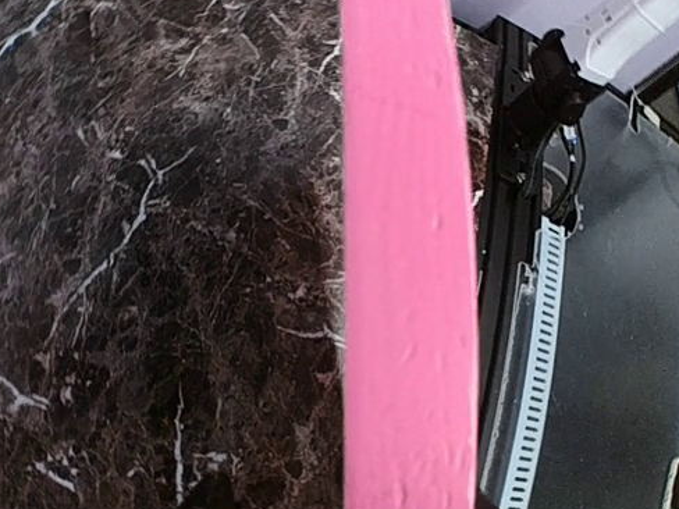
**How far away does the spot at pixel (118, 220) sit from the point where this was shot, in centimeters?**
Around 39.4 centimeters

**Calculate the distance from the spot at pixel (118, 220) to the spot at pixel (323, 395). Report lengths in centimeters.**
Around 23.9 centimeters

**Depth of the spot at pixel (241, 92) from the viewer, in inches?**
Around 18.6 inches

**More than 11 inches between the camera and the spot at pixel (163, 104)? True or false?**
True

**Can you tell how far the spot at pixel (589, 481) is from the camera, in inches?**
Around 18.2 inches

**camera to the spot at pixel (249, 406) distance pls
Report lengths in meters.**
Around 0.384 meters

